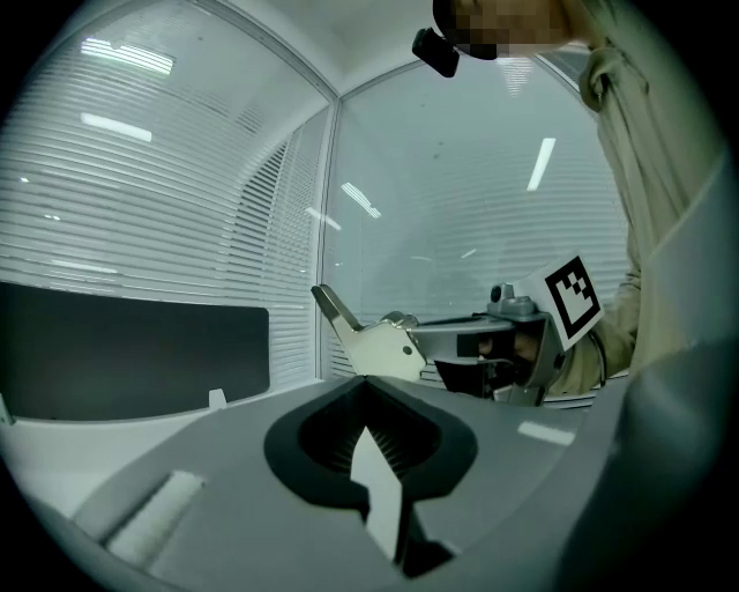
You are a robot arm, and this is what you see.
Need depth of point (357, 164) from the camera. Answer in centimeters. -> 73.3 cm
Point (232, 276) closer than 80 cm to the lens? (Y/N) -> Y
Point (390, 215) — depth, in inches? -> 24.4 in
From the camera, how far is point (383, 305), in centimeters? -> 59.7 cm
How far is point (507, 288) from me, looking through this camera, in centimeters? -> 16.2 cm
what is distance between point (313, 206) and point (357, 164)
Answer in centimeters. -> 30.7 cm
